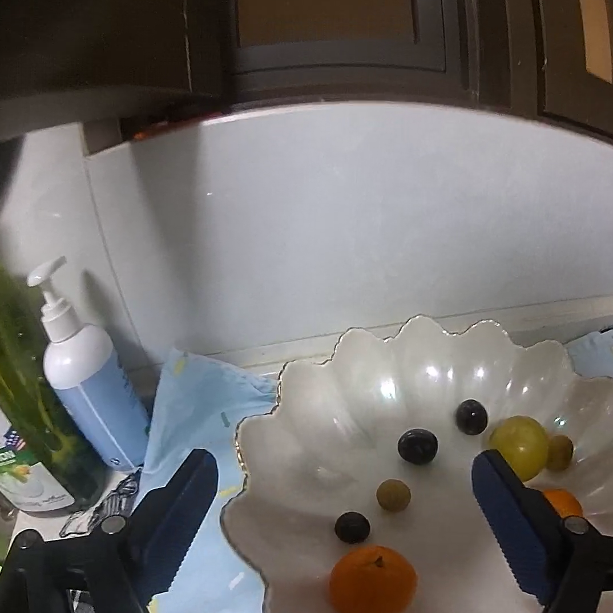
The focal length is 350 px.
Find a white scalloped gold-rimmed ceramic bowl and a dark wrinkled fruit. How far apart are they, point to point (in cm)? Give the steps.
White scalloped gold-rimmed ceramic bowl: pixel (315, 459), depth: about 24.6 cm
Dark wrinkled fruit: pixel (416, 444), depth: about 24.3 cm
Gap across the image: about 7.4 cm
Depth gap = 24.6 - 24.3 = 0.3 cm
Distance = sqrt(gap across the image^2 + depth gap^2) = sqrt(7.4^2 + 0.3^2) = 7.4 cm
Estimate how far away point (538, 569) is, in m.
0.062
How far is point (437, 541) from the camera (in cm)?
20.3
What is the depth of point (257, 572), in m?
0.144
